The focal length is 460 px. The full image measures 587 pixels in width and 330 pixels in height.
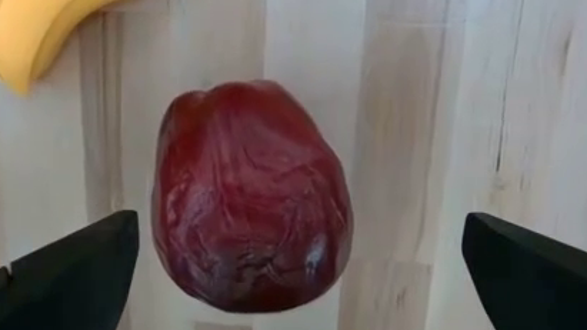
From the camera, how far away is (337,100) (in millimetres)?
215

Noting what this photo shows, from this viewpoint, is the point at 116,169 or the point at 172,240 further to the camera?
the point at 116,169

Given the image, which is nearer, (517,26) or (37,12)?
(37,12)

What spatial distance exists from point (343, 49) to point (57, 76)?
13.6 centimetres

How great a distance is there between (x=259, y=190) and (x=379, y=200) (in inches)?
3.43

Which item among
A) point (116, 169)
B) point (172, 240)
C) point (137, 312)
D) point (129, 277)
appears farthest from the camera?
point (137, 312)

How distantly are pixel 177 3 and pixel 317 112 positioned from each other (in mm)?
81

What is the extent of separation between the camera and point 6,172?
0.226 meters

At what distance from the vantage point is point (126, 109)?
0.712 feet

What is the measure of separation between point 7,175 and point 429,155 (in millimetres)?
209

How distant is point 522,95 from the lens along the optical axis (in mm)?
214

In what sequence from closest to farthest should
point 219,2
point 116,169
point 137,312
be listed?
point 219,2 < point 116,169 < point 137,312

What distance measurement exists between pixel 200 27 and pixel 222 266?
0.359 feet

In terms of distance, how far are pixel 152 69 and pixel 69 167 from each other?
0.067 metres

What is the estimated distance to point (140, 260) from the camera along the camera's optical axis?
23.8 centimetres

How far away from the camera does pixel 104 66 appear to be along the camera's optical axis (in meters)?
0.212

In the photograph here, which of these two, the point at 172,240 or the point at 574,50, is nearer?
the point at 172,240

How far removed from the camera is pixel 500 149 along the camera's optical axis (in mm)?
220

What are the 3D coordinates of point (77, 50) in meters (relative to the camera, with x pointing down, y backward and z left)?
(-0.054, -0.210, 0.102)

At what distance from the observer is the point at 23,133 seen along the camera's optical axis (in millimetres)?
221

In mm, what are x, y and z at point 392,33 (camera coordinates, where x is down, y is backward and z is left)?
(-58, -207, -43)

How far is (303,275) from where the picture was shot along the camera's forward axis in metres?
0.167

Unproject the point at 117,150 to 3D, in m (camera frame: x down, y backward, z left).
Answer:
(-0.007, -0.222, 0.087)
